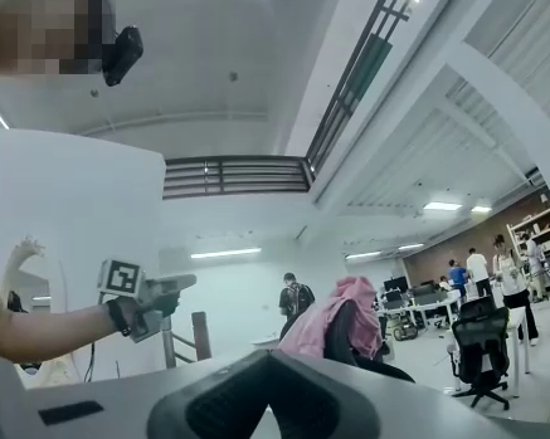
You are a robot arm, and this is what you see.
Distance of point (319,144) from the lens? Use a full sentence. The z-distance from the camera to point (319,144) is 3.16 metres.
What's the depth of point (263,276) in this frame? Use a full sentence. Relative to the camera, point (263,276) sits at a depth of 3.54 metres.
Give a pixel on any clothing, and its distance along the optical axis in metres. Answer 'null' if you can't see it. (366,298), 0.39 metres
